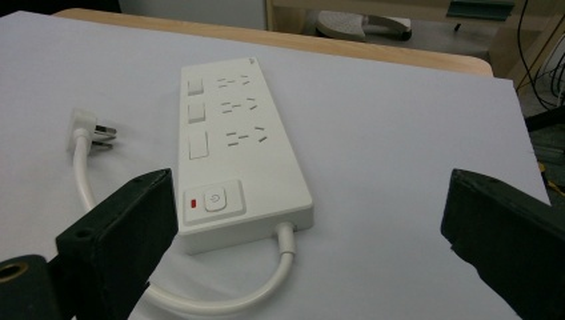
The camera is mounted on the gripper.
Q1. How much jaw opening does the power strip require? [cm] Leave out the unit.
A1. 8.7

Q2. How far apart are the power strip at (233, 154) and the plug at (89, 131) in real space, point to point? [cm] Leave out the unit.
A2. 12.5

